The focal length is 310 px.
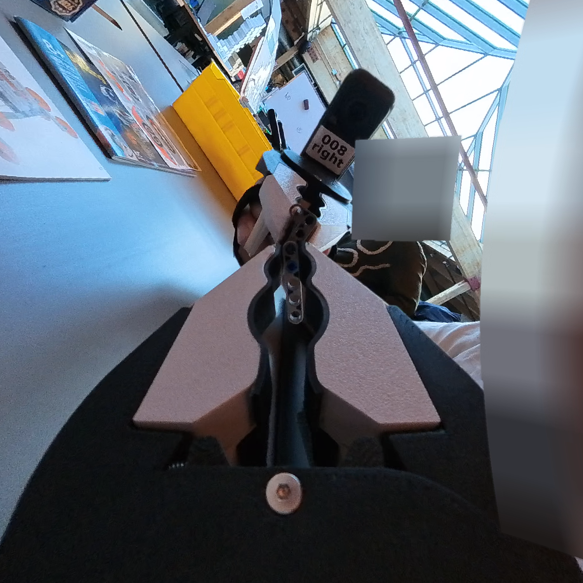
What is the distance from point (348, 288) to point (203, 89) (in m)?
0.56

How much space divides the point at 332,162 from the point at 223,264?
0.17 meters

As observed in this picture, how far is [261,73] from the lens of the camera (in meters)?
1.28

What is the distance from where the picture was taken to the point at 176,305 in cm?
23.4

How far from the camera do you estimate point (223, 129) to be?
532 mm

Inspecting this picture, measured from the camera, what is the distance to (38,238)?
157mm

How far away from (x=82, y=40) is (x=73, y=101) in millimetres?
159

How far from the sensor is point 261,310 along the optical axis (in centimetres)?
10.2

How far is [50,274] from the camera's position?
153 mm

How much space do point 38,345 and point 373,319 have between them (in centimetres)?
13.6

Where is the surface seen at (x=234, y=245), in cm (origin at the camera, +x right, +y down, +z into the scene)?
(-4.9, -4.1, 26.5)

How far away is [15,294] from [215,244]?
0.25 metres

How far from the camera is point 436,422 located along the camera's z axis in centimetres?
6.6

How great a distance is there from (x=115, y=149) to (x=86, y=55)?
0.505 feet

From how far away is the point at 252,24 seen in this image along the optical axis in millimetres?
4706

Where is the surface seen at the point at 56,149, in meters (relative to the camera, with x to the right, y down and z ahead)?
(-0.154, -0.094, 0.201)

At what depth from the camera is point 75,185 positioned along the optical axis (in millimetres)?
202

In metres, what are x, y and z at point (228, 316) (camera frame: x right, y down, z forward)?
(-0.018, 0.007, 0.093)
